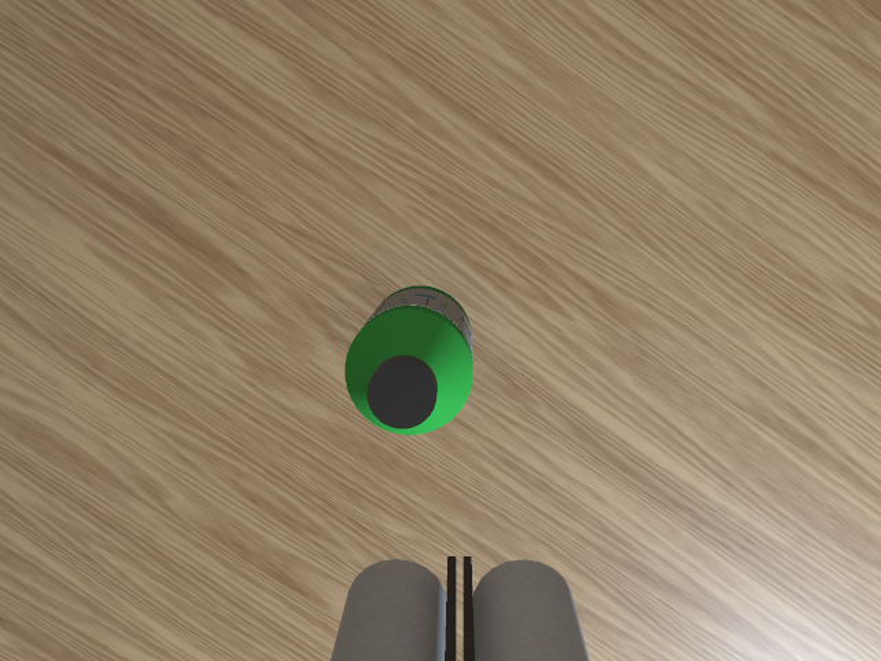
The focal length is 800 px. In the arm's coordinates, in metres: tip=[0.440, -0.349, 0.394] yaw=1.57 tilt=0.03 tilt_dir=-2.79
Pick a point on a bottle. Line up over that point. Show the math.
Bottle: at (412, 361)
Where the gripper would land: (465, 283)
Gap right in the picture ≈ -0.023 m
Gap up in the picture ≈ -0.018 m
Picture right, in the arm's axes = (cos(yaw), sin(yaw)) = (cos(1.57), sin(1.57)) = (0.001, 1.000)
Picture up, in the arm's axes = (-sin(yaw), cos(yaw)) = (-1.000, 0.001)
Move = gap right * picture right + gap up * picture up = -0.023 * (0.001, 1.000) + (-0.018) * (-1.000, 0.001) = (0.018, -0.023) m
New position = tip + move = (0.440, -0.349) + (0.018, -0.023) = (0.458, -0.372) m
Length of the move = sqrt(0.018^2 + (-0.023)^2) = 0.029 m
Already lined up (within 0.02 m)? 0.029 >= 0.02, so no
